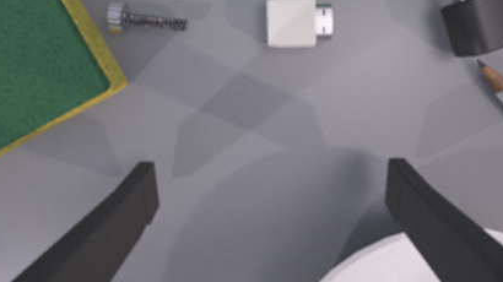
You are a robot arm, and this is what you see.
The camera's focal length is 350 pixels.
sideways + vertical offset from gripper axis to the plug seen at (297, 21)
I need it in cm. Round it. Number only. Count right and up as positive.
(1, 7)
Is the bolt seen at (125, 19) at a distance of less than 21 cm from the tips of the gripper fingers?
Yes.
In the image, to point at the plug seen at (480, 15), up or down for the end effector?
up
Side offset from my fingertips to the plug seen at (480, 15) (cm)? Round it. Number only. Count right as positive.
9
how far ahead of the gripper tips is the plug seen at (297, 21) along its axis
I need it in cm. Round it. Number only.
2
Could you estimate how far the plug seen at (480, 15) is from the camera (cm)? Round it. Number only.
15
